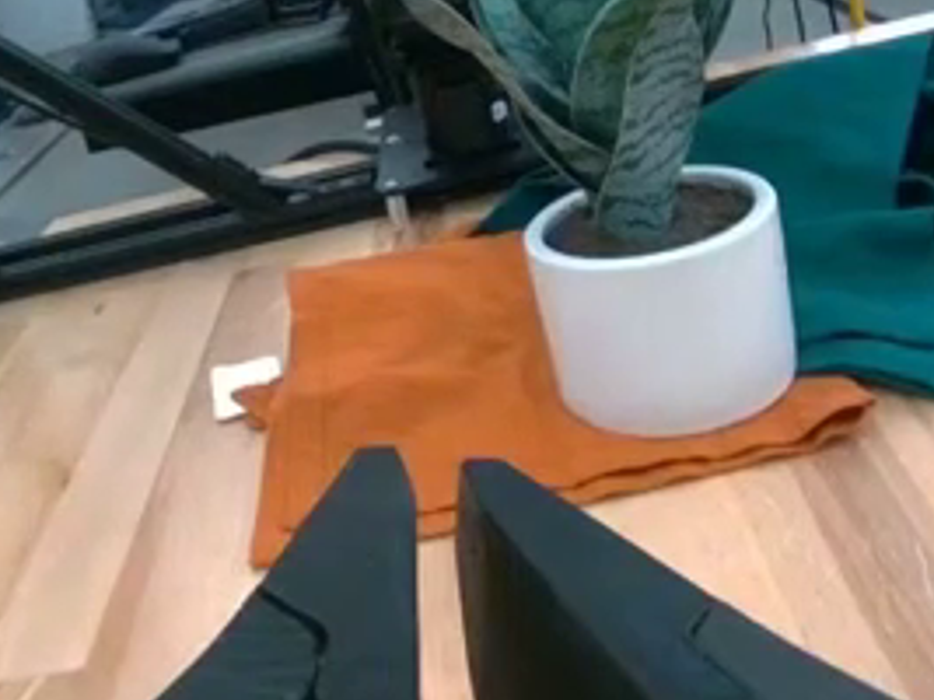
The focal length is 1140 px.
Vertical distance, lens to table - 24.9 cm.
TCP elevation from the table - 18.7 cm.
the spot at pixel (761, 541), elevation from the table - 0.0 cm.
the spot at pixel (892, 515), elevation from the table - 0.0 cm.
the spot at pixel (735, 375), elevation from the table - 2.1 cm.
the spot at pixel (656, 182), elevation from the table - 9.3 cm.
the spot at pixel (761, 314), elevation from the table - 4.0 cm.
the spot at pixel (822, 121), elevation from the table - 4.3 cm.
